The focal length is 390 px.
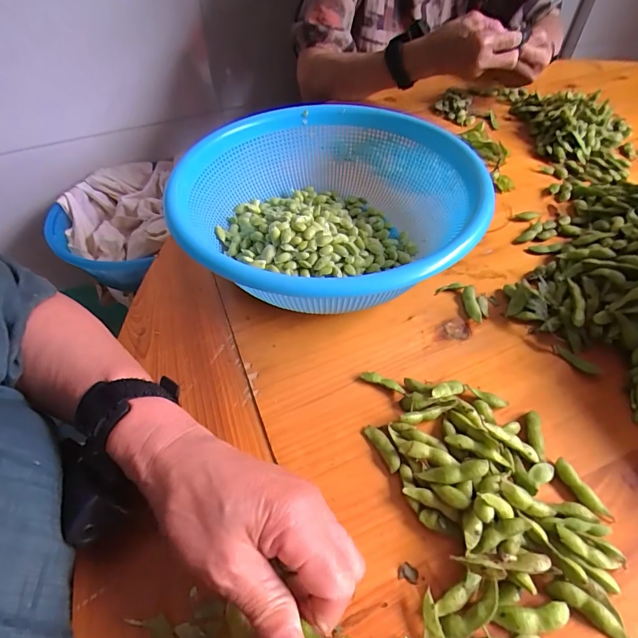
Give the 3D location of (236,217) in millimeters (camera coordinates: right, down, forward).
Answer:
(-89, -110, 422)

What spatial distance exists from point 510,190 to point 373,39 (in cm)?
48.1

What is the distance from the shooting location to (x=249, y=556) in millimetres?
186

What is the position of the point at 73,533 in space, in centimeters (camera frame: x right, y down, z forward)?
(-13.9, 12.1, 22.1)

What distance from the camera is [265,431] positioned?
29.9 cm

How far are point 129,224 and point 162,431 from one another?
839 mm

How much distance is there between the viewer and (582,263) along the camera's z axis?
36.9 cm

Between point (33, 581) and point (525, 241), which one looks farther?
point (525, 241)

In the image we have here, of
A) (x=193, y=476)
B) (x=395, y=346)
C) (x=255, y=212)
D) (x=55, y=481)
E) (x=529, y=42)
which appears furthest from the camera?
(x=529, y=42)

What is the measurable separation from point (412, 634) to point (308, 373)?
181 millimetres

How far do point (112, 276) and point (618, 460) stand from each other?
2.755ft

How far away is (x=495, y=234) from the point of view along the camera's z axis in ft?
1.461

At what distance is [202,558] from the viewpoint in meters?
0.182

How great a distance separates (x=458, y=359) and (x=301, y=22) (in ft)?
2.044

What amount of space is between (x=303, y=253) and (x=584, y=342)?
0.257 meters

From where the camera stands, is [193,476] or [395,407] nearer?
[193,476]

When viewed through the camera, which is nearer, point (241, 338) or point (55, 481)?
point (55, 481)

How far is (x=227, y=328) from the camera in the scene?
0.364 m

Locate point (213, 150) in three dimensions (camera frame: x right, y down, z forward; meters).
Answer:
(-0.104, -0.166, 0.386)

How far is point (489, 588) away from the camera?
0.224m

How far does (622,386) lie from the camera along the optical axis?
31.7 cm

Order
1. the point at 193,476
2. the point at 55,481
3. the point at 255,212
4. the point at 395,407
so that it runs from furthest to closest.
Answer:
the point at 255,212, the point at 395,407, the point at 55,481, the point at 193,476

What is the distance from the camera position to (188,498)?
0.191 m
